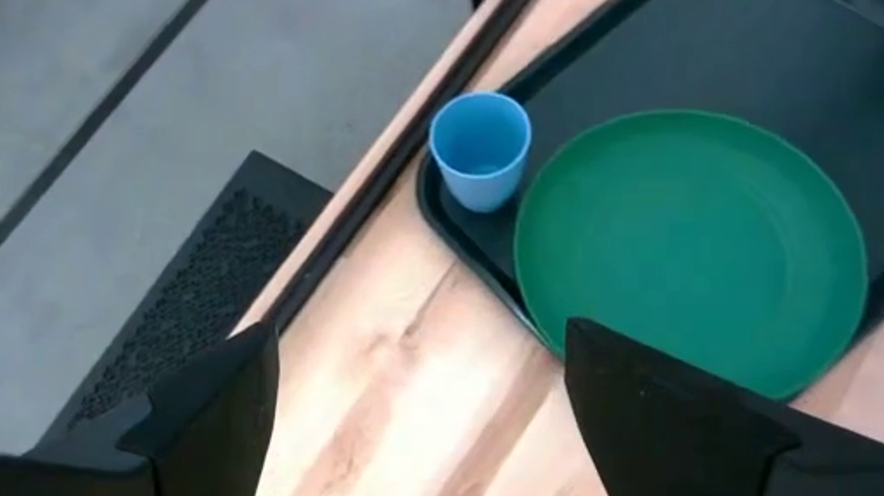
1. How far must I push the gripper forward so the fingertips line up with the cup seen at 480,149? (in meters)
I'd say 0.415 m.
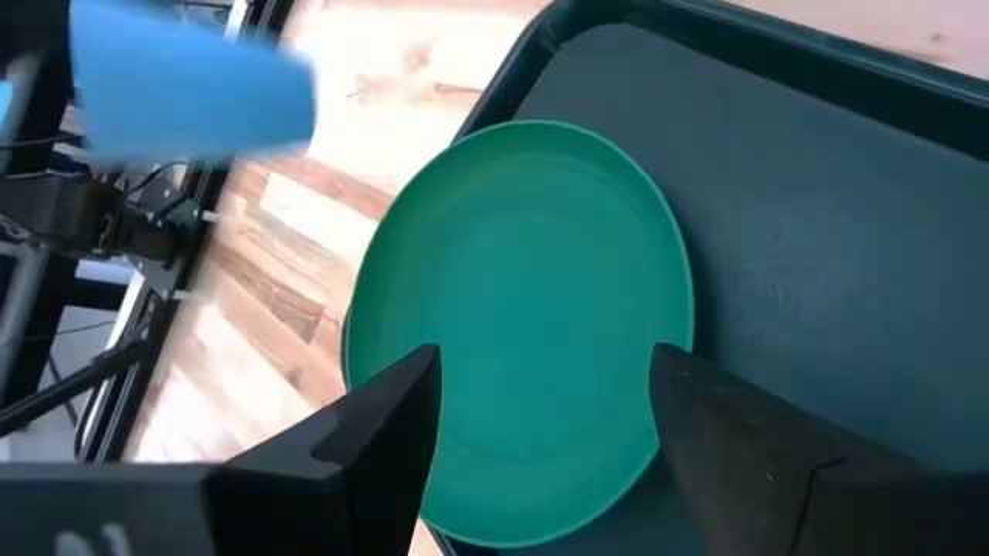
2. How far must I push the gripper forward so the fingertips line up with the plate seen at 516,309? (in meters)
I'd say 0.200 m.
